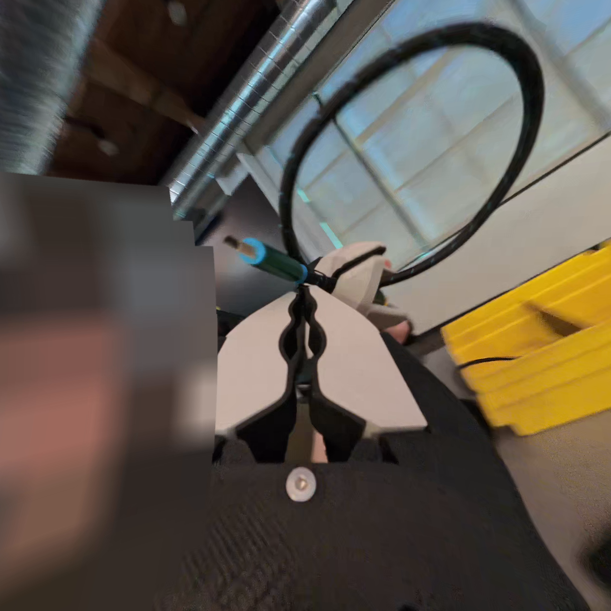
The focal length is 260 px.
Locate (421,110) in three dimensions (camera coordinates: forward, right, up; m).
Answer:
(2.410, 1.090, 1.829)

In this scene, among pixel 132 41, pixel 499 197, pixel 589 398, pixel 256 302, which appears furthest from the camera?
pixel 132 41

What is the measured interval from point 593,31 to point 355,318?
3.484 metres

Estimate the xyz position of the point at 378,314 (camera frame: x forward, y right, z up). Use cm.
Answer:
(15.2, 4.3, -0.5)

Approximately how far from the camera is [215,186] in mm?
3130

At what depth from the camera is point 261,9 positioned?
2.265 metres

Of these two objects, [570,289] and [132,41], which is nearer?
[570,289]

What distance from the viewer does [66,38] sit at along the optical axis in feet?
4.038

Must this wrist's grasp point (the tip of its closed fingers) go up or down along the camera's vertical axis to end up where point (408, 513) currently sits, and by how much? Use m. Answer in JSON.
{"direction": "down", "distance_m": 0.044}

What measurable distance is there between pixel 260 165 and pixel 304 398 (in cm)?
323.7

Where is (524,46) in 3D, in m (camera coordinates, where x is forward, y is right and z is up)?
(0.077, 0.066, 0.078)

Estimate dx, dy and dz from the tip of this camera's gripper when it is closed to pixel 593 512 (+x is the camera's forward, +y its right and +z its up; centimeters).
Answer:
(8.1, 25.5, -18.9)

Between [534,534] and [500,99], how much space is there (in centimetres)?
324.3

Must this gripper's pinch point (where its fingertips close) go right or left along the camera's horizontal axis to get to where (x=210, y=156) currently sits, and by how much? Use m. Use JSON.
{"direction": "left", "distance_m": 0.903}

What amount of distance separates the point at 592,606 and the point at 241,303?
67.99 inches

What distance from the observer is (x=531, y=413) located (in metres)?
0.311

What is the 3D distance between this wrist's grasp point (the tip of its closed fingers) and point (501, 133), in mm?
3093

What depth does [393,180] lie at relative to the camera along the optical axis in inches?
103.35

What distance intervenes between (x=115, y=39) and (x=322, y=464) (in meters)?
3.046

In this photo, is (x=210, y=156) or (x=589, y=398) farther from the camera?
(x=210, y=156)

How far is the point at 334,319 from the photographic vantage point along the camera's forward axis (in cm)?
10.4

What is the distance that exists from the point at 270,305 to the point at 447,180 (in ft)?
9.754

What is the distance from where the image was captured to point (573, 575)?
202 mm

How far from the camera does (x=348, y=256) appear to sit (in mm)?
141

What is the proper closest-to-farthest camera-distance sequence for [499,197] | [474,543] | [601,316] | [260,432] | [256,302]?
[474,543] → [260,432] → [499,197] → [601,316] → [256,302]

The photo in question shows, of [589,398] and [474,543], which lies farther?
[589,398]

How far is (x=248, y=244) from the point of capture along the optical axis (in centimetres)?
9.7
